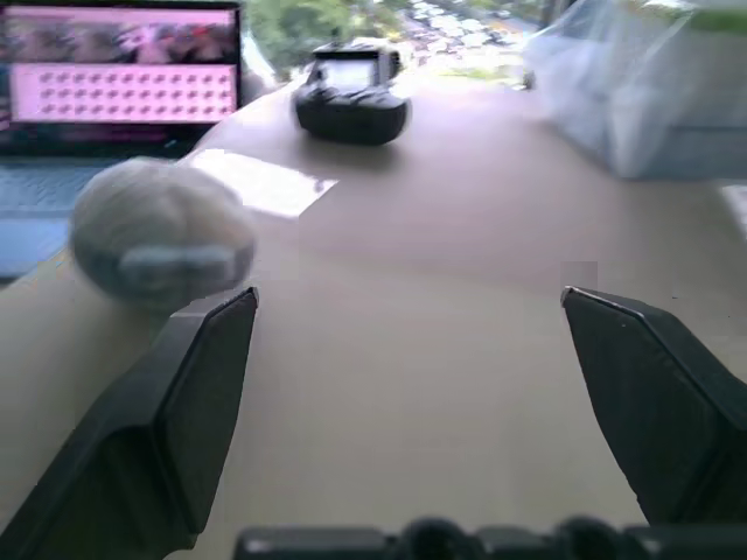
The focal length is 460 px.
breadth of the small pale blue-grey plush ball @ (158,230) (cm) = 9
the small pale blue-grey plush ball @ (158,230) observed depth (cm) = 20
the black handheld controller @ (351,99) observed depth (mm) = 356
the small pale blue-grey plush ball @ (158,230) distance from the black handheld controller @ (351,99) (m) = 0.21
